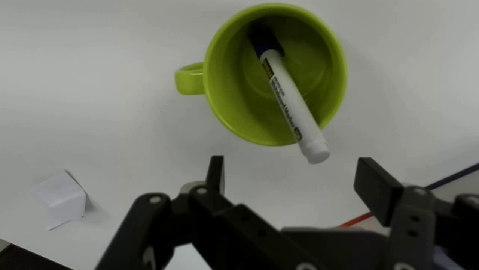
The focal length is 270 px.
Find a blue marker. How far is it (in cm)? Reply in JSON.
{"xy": [288, 97], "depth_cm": 16.9}
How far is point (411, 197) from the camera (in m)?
0.113
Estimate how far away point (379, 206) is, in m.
0.136
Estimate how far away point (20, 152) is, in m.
0.369
